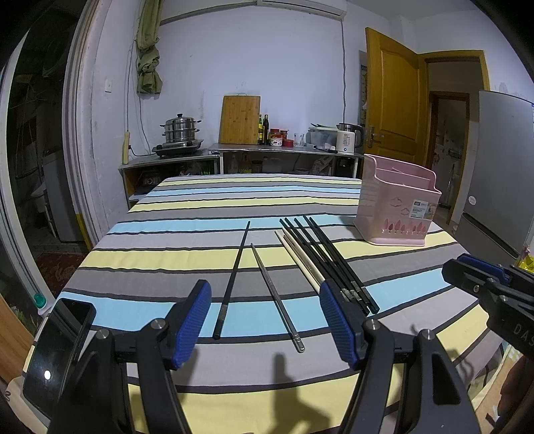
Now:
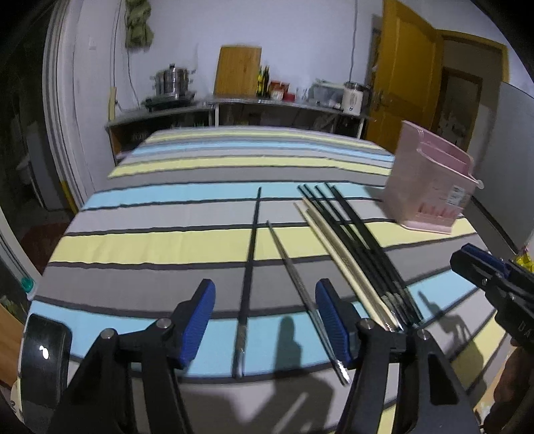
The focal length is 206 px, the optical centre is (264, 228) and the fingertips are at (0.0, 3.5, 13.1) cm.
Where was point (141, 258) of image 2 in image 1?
[156, 266]
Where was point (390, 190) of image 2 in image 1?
[360, 215]
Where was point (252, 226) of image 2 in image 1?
[239, 247]
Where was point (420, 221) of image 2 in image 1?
[388, 237]
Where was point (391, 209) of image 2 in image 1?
[360, 231]
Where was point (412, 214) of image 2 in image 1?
[378, 231]
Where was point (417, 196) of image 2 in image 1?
[379, 215]
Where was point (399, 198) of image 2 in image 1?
[367, 220]
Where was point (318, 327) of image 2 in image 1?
[280, 310]
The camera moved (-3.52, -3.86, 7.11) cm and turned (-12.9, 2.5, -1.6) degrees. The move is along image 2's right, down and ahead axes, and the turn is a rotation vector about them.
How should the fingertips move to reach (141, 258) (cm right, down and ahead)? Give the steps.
Match in image 1: (156, 266)
Lens distortion: noticeable, but triangulation still works here
Corrected for the turn = (156, 266) rotated by (12.9, -2.5, 1.6) degrees = (146, 216)
Shift in y = 216 − 258 = -42 px
Pixels from centre = 216 − 228 = -12 px
Depth = (focal length × move down − pixels from centre × move ahead) ÷ shift = (206 × (-3.86) − (-12) × 7.11) ÷ (-42) = (-795.16 − (-85.32)) ÷ (-42) = -709.84 ÷ (-42) = 16.9 cm
Right of the camera ≈ -11.6 cm
Down from the camera ≈ 2.8 cm
From the fingertips = (right, down, depth) − fingertips = (-11.6, 2.8, 16.9) − (0.0, 3.5, 13.1) = (-11.6, -0.7, 3.8) cm
Between the fingers? no
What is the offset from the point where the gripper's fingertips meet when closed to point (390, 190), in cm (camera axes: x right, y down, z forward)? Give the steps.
Match in image 1: (360, 215)
Lens distortion: too large to triangulate
Estimated depth ≈ 26.7 cm
Right of the camera ≈ 19.2 cm
Down from the camera ≈ -5.9 cm
From the fingertips = (right, down, depth) − fingertips = (19.2, -5.9, 26.7) − (0.0, 3.5, 13.1) = (19.2, -9.4, 13.6) cm
Between the fingers? no
